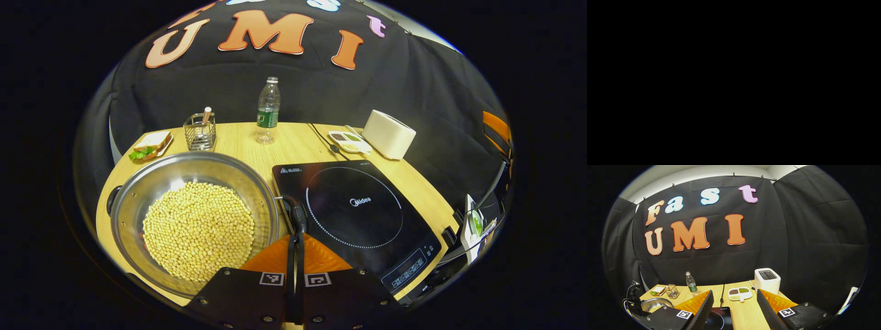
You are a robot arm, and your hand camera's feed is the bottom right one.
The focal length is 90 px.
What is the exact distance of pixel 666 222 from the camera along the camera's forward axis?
674 mm

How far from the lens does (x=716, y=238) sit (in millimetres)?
748

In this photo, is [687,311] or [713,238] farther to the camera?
[713,238]

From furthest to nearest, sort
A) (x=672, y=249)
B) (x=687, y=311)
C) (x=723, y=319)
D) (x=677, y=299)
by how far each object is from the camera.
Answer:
(x=672, y=249)
(x=677, y=299)
(x=723, y=319)
(x=687, y=311)

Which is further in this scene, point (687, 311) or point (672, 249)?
point (672, 249)

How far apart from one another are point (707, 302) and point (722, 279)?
0.715 m

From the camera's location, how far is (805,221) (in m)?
0.649

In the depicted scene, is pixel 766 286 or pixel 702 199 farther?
pixel 702 199

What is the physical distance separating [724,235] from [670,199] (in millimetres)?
769

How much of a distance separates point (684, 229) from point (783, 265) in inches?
41.30

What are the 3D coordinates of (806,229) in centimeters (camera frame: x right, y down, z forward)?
(70.2, -21.3, 66.0)

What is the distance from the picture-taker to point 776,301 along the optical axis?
8.8 cm

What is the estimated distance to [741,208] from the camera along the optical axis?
0.766m

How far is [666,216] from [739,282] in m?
1.042

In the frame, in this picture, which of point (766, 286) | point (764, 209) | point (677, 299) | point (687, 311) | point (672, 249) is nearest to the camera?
point (687, 311)

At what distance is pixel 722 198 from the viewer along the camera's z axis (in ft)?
2.433

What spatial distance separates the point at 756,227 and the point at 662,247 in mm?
921

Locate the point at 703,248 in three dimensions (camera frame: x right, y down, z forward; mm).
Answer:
(-262, 9, 738)

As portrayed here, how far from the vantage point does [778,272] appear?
831mm

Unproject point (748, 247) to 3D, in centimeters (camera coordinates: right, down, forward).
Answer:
(12.7, 0.2, 78.5)

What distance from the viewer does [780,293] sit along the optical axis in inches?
16.78

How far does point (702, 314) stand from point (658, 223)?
1.008 metres

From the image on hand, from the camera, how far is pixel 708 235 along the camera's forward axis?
738 millimetres
